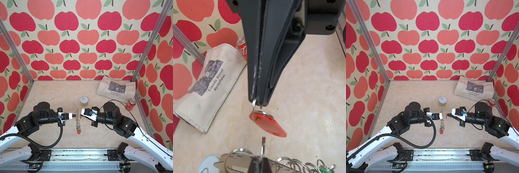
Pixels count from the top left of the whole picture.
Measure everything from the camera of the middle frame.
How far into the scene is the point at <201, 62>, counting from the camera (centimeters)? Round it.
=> 92 centimeters
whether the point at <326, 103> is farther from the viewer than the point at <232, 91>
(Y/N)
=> N
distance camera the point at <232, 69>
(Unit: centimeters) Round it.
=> 65 centimeters
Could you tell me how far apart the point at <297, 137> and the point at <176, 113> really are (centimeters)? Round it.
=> 42 centimeters
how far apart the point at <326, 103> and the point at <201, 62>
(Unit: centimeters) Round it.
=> 76 centimeters
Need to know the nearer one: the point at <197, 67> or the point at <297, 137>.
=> the point at <297, 137>
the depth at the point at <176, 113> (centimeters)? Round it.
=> 54 centimeters
